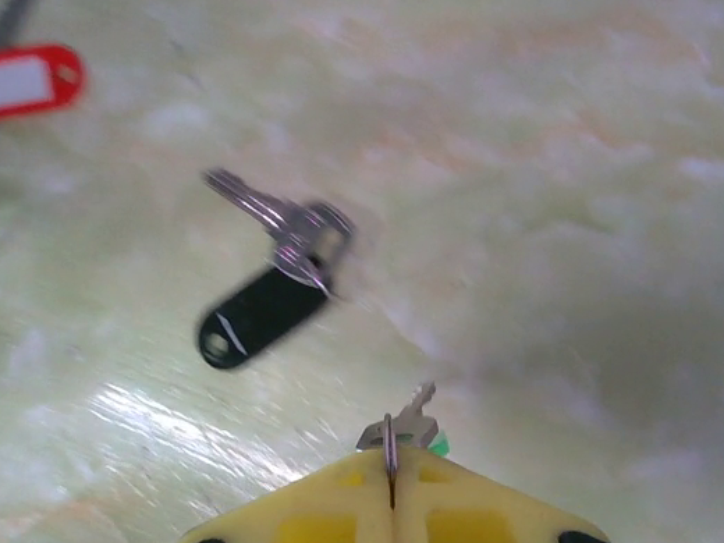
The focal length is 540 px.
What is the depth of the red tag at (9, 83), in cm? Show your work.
Physical size ≈ 2.3 cm
Endpoints: (4, 51), (14, 115)
Size in the image = √((14 − 4)² + (115 − 51)²) = 65 px
Distance = focal length × physical size ÷ size in the image = 540 × 2.3 ÷ 65 = 19.1 cm
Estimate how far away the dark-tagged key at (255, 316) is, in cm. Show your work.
Physical size ≈ 4.1 cm
Endpoints: (203, 355), (303, 282)
Size in the image = √((303 − 203)² + (355 − 282)²) = 124 px
Distance = focal length × physical size ÷ size in the image = 540 × 4.1 ÷ 124 = 17.9 cm
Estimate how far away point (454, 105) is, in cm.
17.0
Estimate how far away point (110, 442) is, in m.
0.179
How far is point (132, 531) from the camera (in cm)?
17.7
